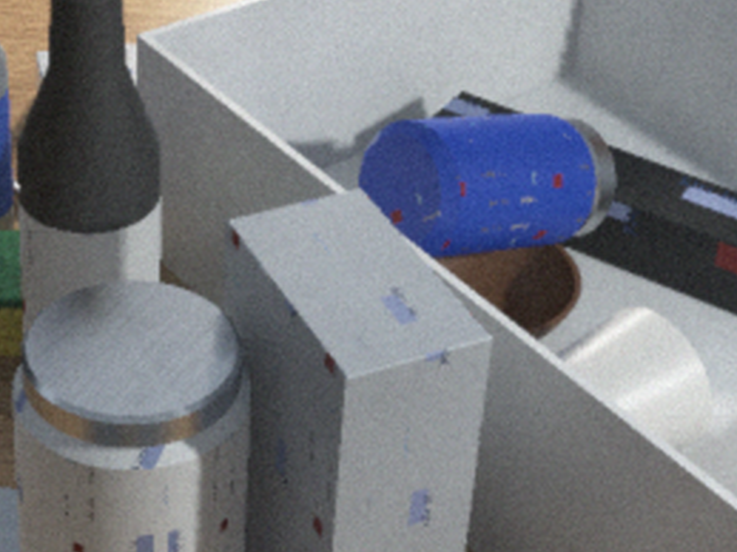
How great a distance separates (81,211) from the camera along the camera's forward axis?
786 mm

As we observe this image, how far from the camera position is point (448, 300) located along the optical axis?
27.04 inches

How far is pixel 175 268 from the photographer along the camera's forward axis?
37.86 inches

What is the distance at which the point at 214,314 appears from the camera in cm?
71.9

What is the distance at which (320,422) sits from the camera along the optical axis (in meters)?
0.679

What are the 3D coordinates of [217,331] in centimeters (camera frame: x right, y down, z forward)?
(-5.5, 2.0, 71.1)

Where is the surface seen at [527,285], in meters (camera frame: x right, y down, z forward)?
(0.076, 0.004, 0.957)

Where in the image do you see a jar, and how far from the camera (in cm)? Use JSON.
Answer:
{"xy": [132, 485], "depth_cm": 68.4}

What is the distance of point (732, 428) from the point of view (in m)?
0.899

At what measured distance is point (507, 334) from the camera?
0.757 metres

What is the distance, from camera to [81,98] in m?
0.767
